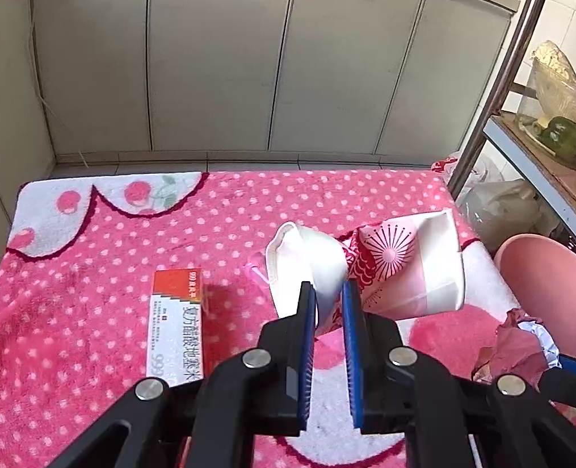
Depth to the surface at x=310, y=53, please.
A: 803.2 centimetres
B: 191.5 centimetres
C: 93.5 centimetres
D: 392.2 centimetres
C: 93.5 centimetres
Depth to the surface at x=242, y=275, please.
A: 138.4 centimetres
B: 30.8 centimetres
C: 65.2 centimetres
B: 30.8 centimetres
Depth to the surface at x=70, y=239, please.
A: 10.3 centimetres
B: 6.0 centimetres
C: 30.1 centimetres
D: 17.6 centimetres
C: 30.1 centimetres
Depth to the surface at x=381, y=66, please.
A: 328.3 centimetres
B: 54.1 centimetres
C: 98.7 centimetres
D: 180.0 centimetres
C: 98.7 centimetres
